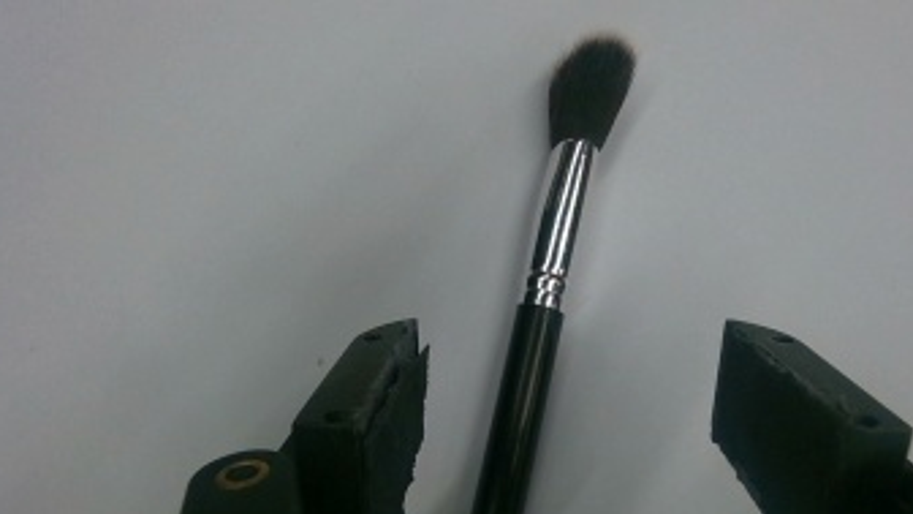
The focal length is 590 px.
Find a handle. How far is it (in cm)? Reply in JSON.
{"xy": [509, 458], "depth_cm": 13.6}
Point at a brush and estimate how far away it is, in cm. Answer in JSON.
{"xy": [596, 69], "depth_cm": 15.5}
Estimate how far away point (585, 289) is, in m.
0.156
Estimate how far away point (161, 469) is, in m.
0.143
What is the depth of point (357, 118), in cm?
16.9
